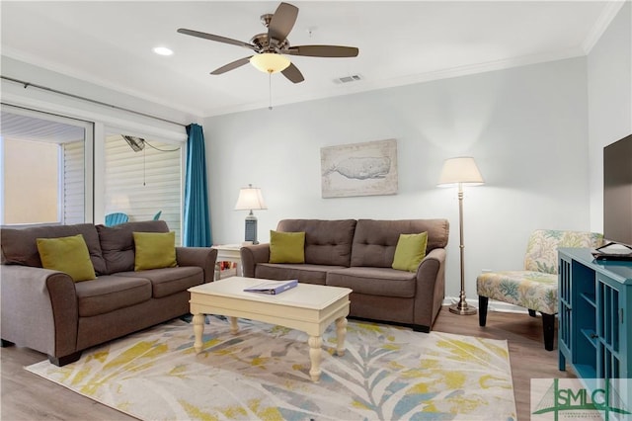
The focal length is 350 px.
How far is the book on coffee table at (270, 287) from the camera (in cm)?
253.1
